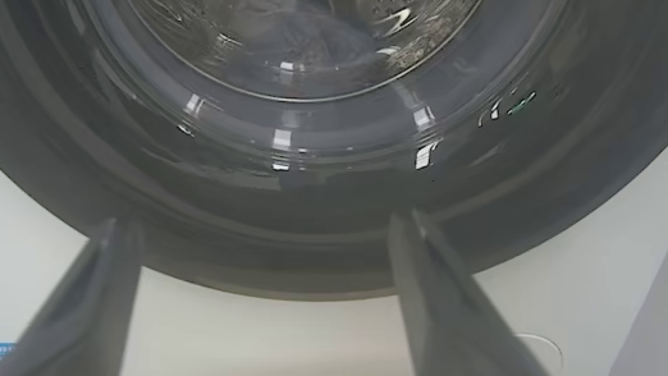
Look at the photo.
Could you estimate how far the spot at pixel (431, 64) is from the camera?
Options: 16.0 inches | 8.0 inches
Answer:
16.0 inches
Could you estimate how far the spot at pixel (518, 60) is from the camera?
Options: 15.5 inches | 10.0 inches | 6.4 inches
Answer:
15.5 inches
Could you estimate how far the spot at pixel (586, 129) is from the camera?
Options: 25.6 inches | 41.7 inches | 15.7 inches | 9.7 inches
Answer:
15.7 inches
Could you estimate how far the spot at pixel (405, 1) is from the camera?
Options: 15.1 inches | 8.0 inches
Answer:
15.1 inches
